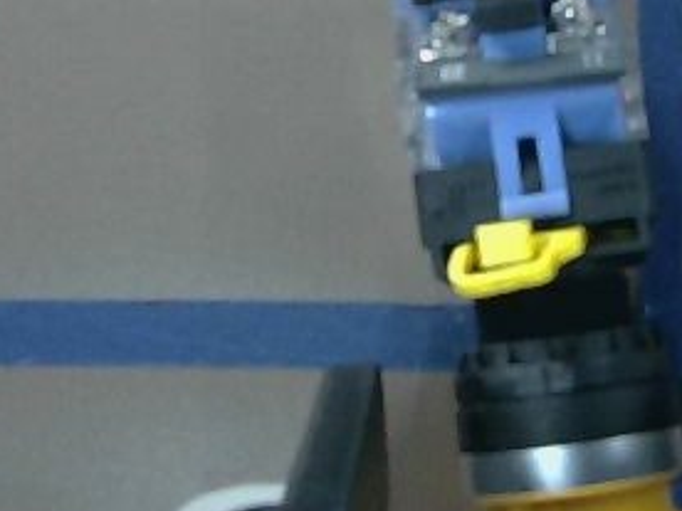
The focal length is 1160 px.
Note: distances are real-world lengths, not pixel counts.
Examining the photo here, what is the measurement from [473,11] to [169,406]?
0.077 metres

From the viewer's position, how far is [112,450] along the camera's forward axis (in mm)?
182

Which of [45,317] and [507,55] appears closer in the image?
[507,55]

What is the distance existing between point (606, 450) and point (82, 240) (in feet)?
0.296

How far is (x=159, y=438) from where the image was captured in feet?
0.592

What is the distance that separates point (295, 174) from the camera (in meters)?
0.180

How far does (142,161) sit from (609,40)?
3.16 inches

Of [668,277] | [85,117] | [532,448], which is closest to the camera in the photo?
[532,448]

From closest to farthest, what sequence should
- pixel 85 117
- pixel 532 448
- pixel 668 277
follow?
1. pixel 532 448
2. pixel 668 277
3. pixel 85 117

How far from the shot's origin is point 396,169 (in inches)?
6.97

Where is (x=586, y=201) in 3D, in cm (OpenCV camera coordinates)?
(2.9, -0.6, 13.6)

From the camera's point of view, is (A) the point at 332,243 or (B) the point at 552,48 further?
(A) the point at 332,243

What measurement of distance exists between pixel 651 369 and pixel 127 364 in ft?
0.268

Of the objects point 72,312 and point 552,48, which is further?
point 72,312

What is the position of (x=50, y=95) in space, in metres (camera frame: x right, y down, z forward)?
(-0.046, -0.026, 0.190)

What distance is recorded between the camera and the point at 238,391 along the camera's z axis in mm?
179

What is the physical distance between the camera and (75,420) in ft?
0.602

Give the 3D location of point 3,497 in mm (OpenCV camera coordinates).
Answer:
(-49, 36, 184)

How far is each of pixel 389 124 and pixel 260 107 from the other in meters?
0.020

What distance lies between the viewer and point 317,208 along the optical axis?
0.179 metres

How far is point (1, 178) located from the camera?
0.190 meters

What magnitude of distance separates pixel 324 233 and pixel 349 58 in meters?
0.028

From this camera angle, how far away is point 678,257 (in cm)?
16.7
